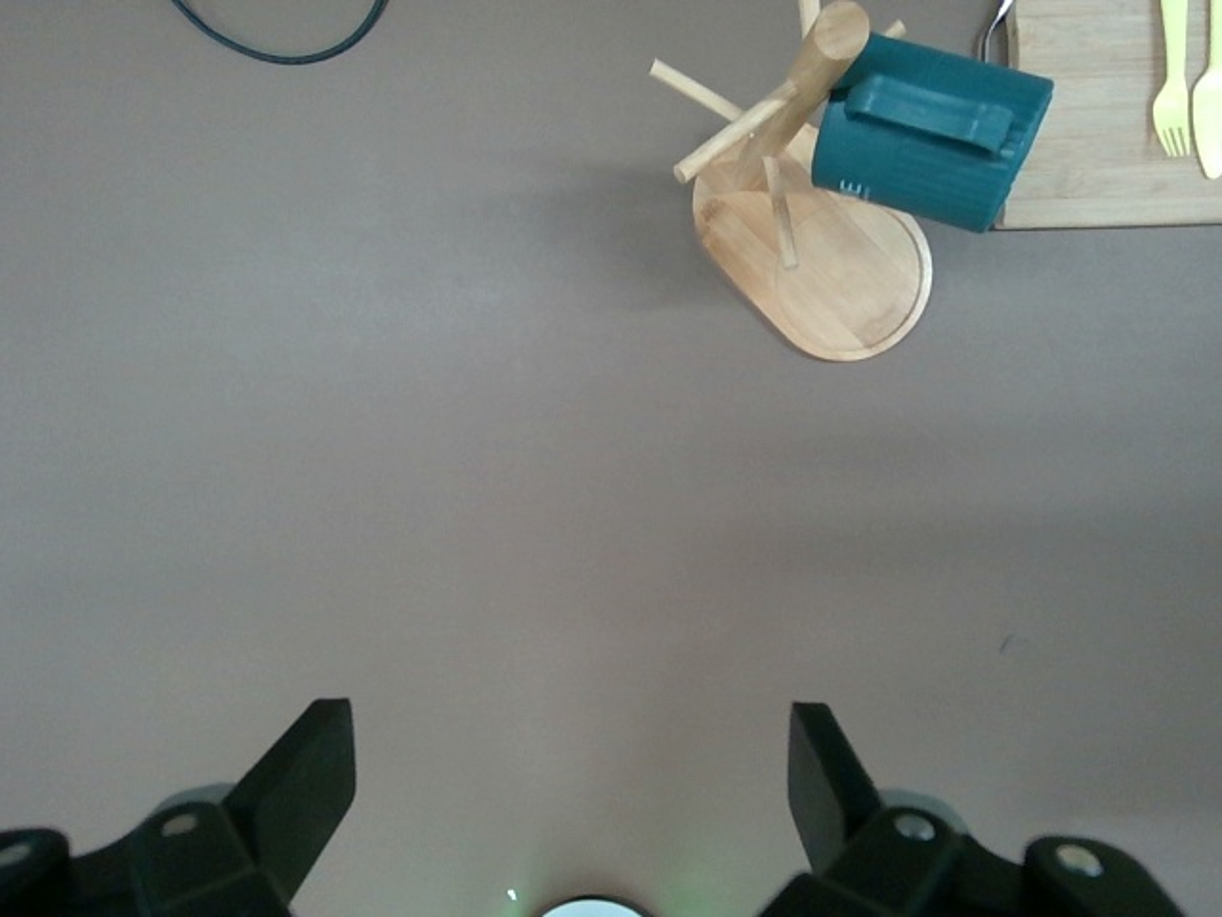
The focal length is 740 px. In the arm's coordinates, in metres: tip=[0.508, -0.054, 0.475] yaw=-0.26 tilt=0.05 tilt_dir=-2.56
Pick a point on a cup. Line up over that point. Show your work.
Cup: at (930, 134)
Where the gripper would land: (622, 470)
Gap right in the image ≈ 0.158 m
Gap up in the image ≈ 0.195 m
Image right, in the arm's axes = (cos(yaw), sin(yaw)) = (cos(-0.26), sin(-0.26)) = (0.966, -0.257)
Image up, in the arm's axes = (-sin(yaw), cos(yaw)) = (0.257, 0.966)
Move = gap right * image right + gap up * image up = 0.158 * (0.966, -0.257) + 0.195 * (0.257, 0.966) = (0.203, 0.148) m
Goal = tip + move = (0.508, -0.054) + (0.203, 0.148) = (0.711, 0.094) m
Distance to move = sqrt(0.203^2 + 0.148^2) = 0.251 m
Lined up before moving (within 0.02 m)? 0.251 >= 0.02, so no
